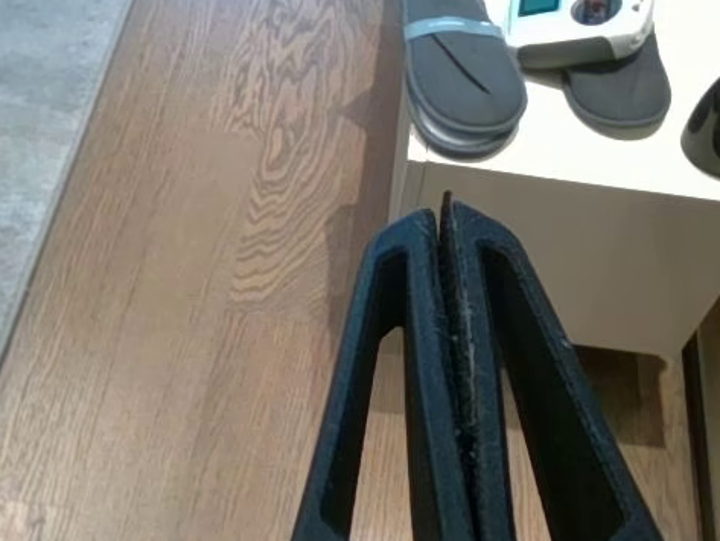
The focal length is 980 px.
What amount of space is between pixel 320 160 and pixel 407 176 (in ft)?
1.676

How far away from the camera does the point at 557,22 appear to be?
103.7cm

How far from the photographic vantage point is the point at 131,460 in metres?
1.199

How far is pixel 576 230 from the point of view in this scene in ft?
3.466

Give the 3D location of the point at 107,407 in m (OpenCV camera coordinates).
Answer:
(-0.322, 0.173, 1.237)

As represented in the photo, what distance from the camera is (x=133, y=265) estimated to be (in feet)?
4.472

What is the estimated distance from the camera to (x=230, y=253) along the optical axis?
4.557 feet

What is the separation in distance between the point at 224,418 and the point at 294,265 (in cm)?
25.6

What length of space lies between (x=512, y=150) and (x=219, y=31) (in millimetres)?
808

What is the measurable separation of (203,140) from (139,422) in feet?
1.580

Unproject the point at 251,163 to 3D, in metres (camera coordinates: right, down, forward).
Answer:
(-0.166, -0.164, 1.491)

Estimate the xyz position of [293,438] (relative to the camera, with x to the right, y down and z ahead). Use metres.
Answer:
(-0.087, 0.212, 1.243)

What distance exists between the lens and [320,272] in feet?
4.545

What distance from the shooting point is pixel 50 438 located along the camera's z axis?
1206mm

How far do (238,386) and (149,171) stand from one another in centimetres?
38.9

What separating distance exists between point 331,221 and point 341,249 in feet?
0.163

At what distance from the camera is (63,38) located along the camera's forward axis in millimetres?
1604

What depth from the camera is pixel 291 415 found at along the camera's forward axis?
1253mm
